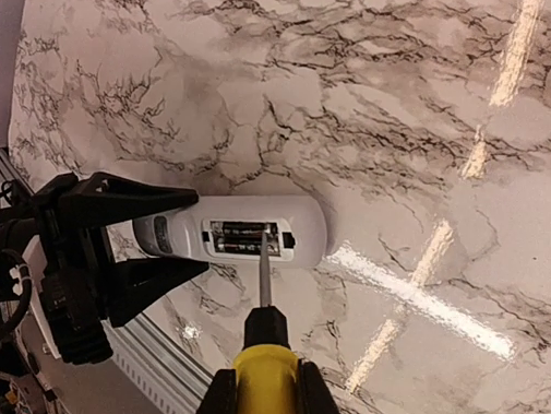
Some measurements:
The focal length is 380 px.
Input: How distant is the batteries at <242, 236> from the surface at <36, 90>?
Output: about 43.2 centimetres
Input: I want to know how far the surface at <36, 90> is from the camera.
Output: about 44.7 centimetres
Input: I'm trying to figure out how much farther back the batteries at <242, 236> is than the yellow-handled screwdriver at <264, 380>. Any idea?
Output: about 14.2 centimetres
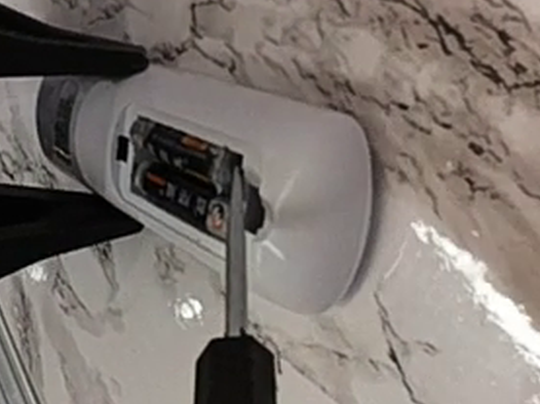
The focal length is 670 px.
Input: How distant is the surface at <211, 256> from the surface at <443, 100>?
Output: about 7.3 centimetres
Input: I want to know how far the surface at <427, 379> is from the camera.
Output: about 13.8 centimetres
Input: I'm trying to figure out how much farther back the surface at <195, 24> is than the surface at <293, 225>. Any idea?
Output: about 4.3 centimetres
